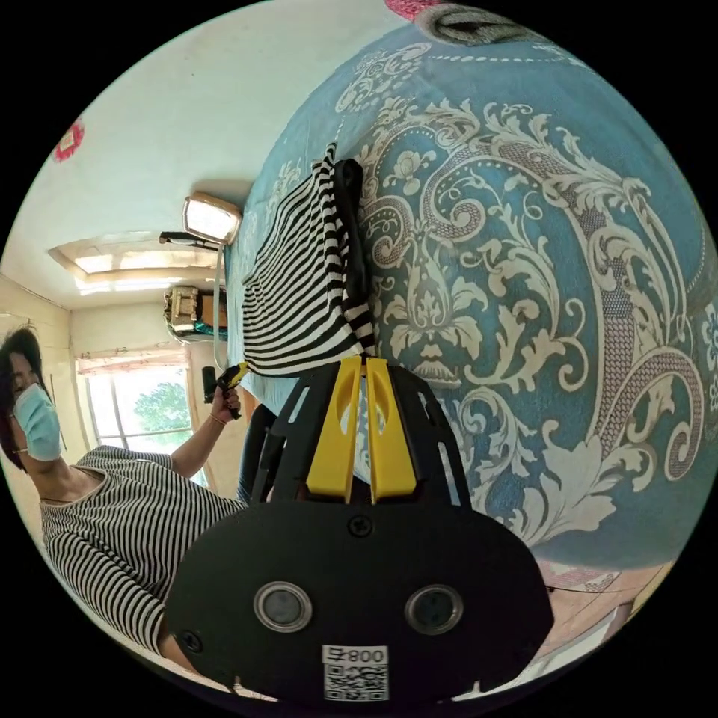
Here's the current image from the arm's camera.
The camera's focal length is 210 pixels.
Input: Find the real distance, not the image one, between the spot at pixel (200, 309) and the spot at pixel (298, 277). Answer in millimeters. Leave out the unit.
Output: 2788
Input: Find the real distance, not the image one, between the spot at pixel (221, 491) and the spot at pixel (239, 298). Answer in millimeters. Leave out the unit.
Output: 4041
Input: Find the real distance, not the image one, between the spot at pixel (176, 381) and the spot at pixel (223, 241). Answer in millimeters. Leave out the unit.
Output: 2797
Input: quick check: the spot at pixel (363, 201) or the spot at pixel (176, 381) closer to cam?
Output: spot at pixel (363, 201)
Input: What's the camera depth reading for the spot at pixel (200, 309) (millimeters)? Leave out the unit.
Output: 2185
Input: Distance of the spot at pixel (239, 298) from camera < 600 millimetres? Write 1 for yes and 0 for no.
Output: 0
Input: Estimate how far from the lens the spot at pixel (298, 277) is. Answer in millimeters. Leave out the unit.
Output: 319
